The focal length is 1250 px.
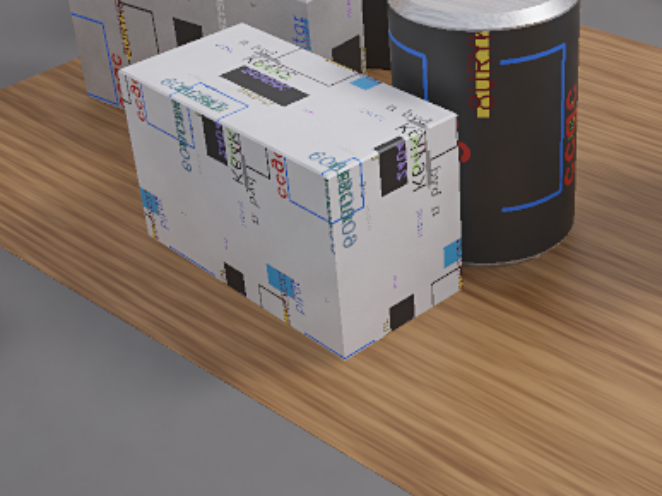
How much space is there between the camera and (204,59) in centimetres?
50.5

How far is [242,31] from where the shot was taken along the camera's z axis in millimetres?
525

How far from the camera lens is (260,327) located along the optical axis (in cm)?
48.3

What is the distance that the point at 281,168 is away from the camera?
43.8 centimetres

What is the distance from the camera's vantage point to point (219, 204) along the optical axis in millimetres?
484

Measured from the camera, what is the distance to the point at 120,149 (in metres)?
0.613

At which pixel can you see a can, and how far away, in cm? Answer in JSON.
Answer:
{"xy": [498, 89], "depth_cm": 45.6}

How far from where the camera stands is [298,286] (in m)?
0.464

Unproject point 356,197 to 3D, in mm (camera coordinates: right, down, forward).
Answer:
(9, -17, 431)

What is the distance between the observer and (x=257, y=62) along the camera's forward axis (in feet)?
1.635

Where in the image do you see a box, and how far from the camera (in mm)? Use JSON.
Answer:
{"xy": [298, 183], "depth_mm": 434}
